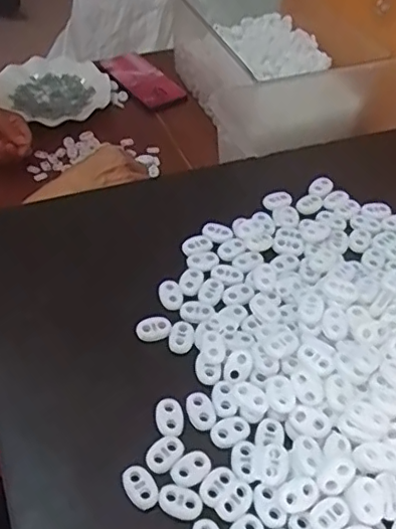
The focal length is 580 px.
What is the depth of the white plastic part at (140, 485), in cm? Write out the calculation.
Edge pixels: (129, 467), (152, 508)
Actual size ≈ 2.5 cm
Size in pixels = √((152 − 129)² + (508 − 467)²) = 47 px
Distance = focal length × actual size / size in pixels = 580 × 2.5 / 47 = 30.9 cm
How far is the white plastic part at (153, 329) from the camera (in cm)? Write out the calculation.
Edge pixels: (135, 329), (171, 328)
Actual size ≈ 2.3 cm
Size in pixels = √((171 − 135)² + (329 − 328)²) = 36 px
Distance = focal length × actual size / size in pixels = 580 × 2.3 / 36 = 37.1 cm
